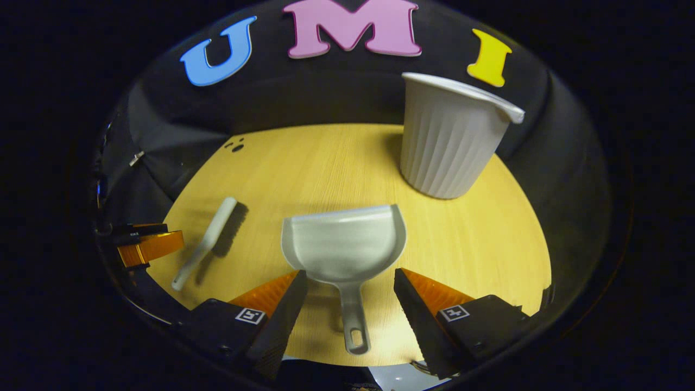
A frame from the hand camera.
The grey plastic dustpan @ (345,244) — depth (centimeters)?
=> about 28.4 centimeters
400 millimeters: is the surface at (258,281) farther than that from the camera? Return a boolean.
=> false
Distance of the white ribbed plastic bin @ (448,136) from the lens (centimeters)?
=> about 22.0 centimeters
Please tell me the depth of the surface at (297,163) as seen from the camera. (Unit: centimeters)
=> about 45.5 centimeters
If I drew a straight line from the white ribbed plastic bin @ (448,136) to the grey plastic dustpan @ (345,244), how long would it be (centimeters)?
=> about 26.2 centimeters
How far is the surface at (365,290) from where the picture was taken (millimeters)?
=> about 234 millimeters
